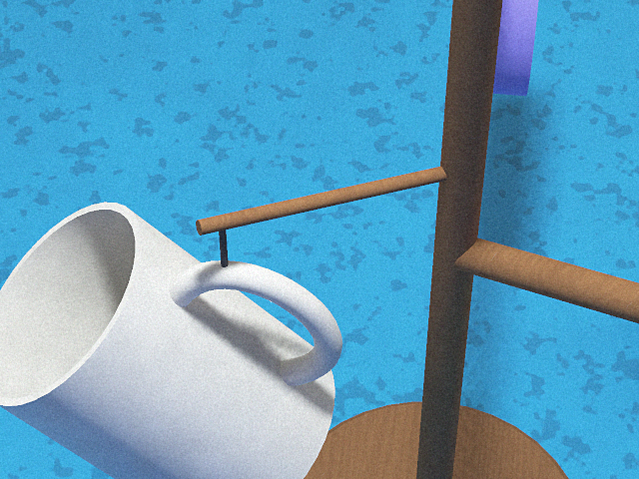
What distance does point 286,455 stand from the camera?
688 millimetres

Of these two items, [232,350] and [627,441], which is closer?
[232,350]

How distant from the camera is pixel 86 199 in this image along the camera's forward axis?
0.995 m

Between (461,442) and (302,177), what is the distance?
0.614ft

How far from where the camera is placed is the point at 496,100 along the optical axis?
3.401 feet

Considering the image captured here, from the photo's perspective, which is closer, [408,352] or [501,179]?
[408,352]

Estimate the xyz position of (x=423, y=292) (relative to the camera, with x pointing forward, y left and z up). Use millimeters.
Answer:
(958, -52, -27)

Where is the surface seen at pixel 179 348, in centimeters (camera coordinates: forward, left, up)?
(65.5, 4.8, -3.7)

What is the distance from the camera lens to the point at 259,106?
1034mm

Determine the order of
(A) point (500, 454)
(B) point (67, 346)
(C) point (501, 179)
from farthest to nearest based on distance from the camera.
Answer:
1. (C) point (501, 179)
2. (A) point (500, 454)
3. (B) point (67, 346)

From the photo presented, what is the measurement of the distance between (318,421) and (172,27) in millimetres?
425

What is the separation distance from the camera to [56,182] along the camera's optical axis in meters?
1.002

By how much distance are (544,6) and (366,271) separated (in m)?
0.213

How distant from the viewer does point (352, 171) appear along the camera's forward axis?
1006 millimetres

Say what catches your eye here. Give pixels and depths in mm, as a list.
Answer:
- mug (163, 355): 651 mm

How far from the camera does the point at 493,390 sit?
3.025ft

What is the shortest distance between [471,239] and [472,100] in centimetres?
7.6

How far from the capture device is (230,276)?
643 millimetres
